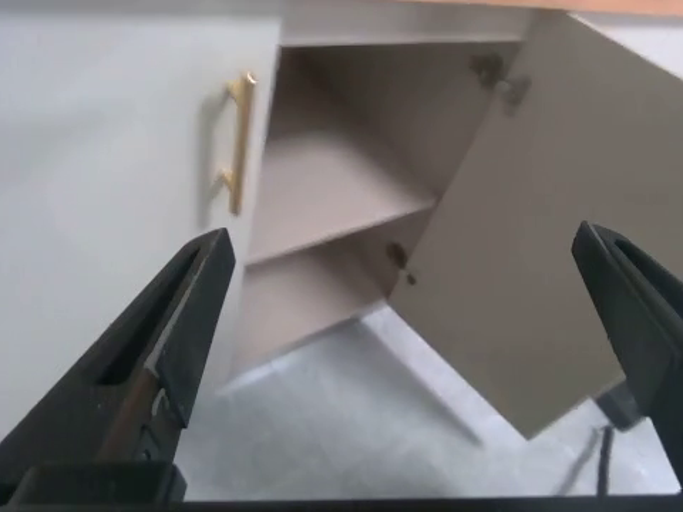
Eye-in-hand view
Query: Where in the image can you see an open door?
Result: x=559, y=285
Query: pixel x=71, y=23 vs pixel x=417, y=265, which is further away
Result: pixel x=417, y=265
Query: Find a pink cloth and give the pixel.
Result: not in frame
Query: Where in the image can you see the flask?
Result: not found
